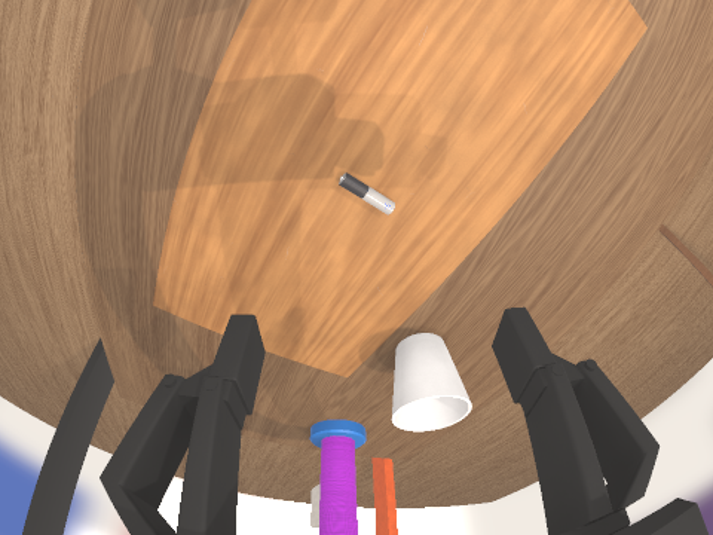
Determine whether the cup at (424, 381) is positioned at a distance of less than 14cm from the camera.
no
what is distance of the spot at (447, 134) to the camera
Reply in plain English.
Estimated at 21.5cm.
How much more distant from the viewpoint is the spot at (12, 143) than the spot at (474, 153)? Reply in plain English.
The spot at (12, 143) sits 51.5cm further back.
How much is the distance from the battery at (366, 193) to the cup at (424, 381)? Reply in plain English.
They're about 17.5cm apart.
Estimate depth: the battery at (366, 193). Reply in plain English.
Approximately 23.3cm.
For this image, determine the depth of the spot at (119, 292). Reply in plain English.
Estimated at 30.1cm.
